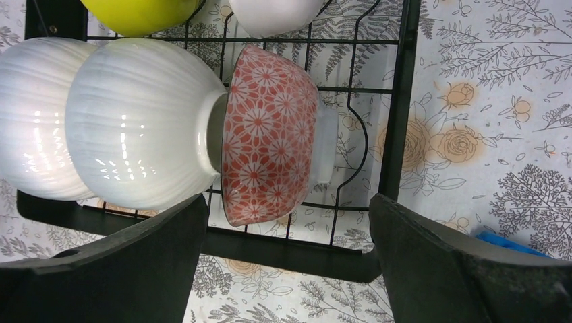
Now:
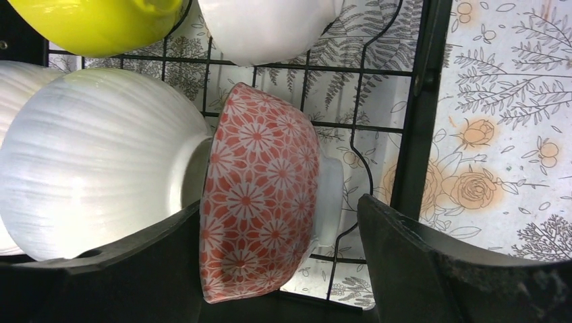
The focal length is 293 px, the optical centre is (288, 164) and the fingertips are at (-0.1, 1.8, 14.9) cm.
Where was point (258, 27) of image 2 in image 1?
out of view
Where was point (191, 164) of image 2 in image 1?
[213, 113]
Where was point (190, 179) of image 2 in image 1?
[213, 124]
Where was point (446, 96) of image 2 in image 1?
[431, 64]
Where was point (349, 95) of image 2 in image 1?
[346, 66]
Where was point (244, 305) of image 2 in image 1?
[256, 246]
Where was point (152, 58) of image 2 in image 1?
[176, 39]
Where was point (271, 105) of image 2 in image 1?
[277, 58]
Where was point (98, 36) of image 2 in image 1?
[137, 14]
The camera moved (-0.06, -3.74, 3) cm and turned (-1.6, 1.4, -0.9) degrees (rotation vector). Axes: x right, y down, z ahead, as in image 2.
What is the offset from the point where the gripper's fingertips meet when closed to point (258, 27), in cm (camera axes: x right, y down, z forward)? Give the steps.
In image 1: out of view, so can't triangulate
Depth ≈ 13.1 cm
Right of the camera = (x - centre x) * depth / focal length = (258 - 288) * 13.1 / 293 = -1.3 cm
Down from the camera = (y - centre y) * depth / focal length = (27 - 164) * 13.1 / 293 = -6.1 cm
Offset = (right, down, depth) - fingertips = (-1.3, -6.1, 13.1) - (-0.1, 1.8, 14.9) = (-1.2, -7.9, -1.8) cm
If I closed now, would that point be between the fingertips? no
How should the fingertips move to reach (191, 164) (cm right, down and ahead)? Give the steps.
In image 1: (213, 113)
Lens distortion: small
Without the rotation = (213, 113) rotated by (1.6, -1.4, 0.9) degrees = (206, 103)
Parallax in y = 103 - 164 = -61 px
Pixels from centre = 103 - 164 = -61 px
Depth = (focal length * move down - pixels from centre * move ahead) / parallax = (293 * (-3.74) - (-61) * 3) / (-61) = (-1095.82 - (-183)) / (-61) = -912.82 / (-61) = 15.0 cm
Right of the camera = (x - centre x) * depth / focal length = (191 - 288) * 15.0 / 293 = -5.0 cm
Down from the camera = (y - centre y) * depth / focal length = (164 - 164) * 15.0 / 293 = 0.0 cm
Offset = (right, down, depth) - fingertips = (-5.0, 0.0, 15.0) - (-0.1, 1.8, 14.9) = (-4.9, -1.8, 0.1) cm
If I closed now, would that point be between the fingertips? maybe
